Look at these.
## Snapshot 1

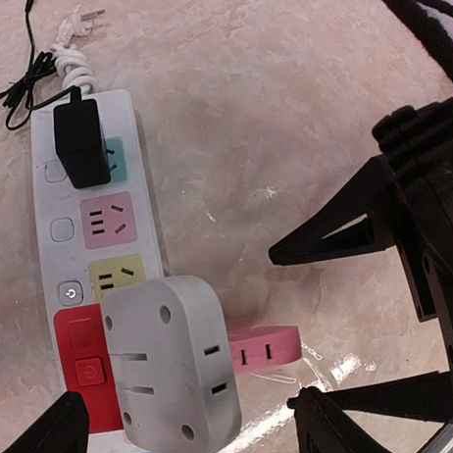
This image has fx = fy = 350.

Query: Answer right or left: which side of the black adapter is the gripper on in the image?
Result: Right
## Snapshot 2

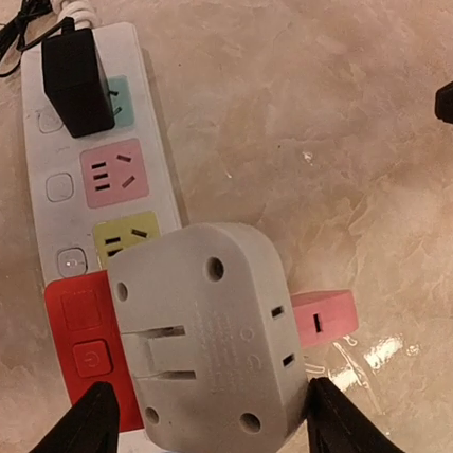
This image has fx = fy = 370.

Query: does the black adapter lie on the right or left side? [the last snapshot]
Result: Left
